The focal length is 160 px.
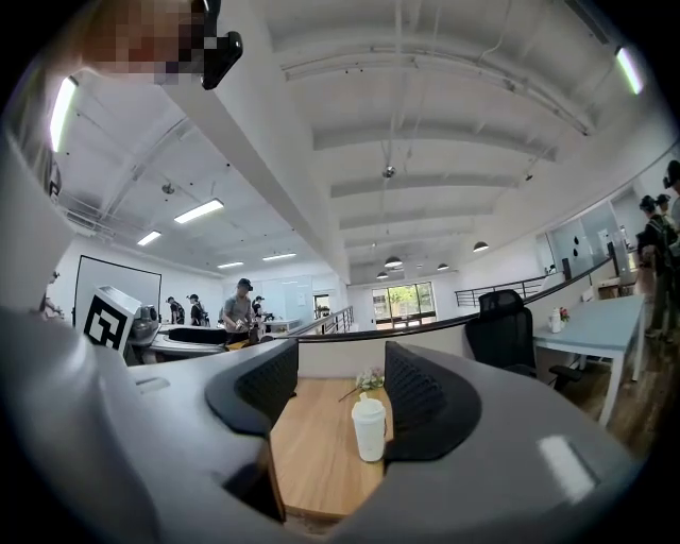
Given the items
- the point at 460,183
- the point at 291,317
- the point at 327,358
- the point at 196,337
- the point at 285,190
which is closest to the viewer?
the point at 196,337

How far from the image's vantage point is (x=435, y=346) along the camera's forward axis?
0.880m

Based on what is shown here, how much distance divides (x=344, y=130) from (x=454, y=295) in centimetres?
728.1

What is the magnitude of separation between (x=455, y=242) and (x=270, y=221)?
24.567 ft

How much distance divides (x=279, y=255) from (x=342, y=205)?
276.8cm

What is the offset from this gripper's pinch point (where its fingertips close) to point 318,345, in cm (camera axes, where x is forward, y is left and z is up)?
(89.6, 13.0, -47.1)

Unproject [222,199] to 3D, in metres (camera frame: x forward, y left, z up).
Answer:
(3.164, 2.752, 1.609)

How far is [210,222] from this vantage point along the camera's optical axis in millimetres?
3928

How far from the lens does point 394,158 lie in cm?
275.9

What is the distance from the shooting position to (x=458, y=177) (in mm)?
3246

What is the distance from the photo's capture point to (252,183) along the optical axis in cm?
109.1

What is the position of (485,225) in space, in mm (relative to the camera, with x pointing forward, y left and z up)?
(5200, -6053, 1711)

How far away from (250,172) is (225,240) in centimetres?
537.9

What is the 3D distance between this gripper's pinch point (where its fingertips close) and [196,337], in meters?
0.255

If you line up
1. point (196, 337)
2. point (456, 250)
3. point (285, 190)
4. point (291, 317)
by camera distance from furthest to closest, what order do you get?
point (456, 250) > point (291, 317) > point (285, 190) > point (196, 337)

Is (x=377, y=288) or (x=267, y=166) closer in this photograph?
(x=267, y=166)

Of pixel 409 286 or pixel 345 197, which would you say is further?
pixel 409 286

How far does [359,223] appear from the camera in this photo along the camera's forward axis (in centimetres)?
501.6

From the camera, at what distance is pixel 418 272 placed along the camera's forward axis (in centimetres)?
668.3

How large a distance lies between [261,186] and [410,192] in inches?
154.28

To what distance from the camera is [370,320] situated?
6627mm

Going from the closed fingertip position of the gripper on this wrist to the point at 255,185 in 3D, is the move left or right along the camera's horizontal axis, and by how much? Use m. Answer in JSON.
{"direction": "left", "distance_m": 0.657}

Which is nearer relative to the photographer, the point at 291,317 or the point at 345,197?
the point at 345,197

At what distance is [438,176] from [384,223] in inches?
82.97

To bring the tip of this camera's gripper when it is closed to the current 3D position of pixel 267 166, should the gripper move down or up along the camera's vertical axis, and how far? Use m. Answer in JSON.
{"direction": "up", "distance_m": 0.764}

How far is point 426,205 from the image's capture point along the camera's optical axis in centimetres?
446.8

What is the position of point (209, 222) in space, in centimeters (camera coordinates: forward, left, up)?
(392.0, 380.4, 131.4)
